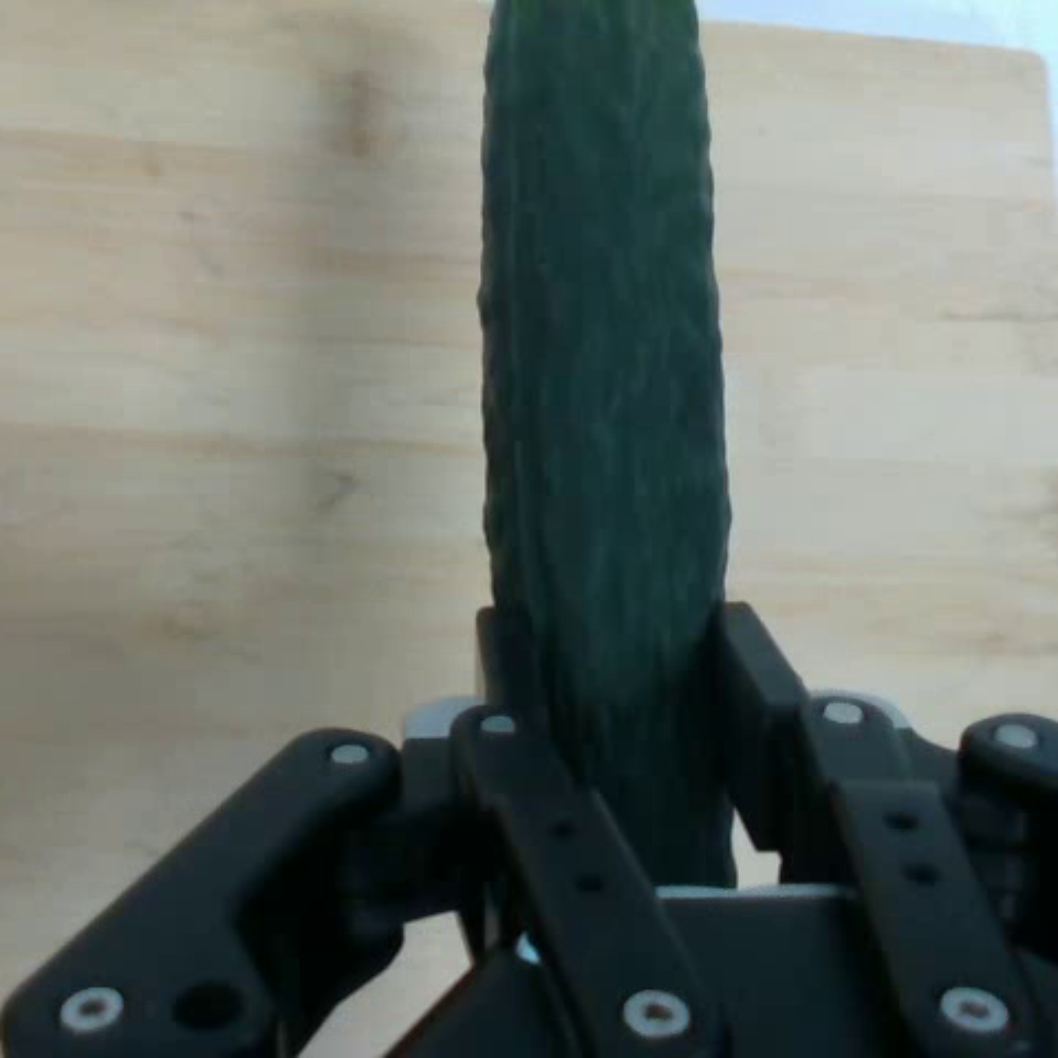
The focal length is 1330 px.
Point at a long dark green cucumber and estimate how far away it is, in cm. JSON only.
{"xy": [598, 298], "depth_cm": 18.6}
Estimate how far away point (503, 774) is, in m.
0.133
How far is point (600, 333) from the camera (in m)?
0.185
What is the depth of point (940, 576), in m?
0.314
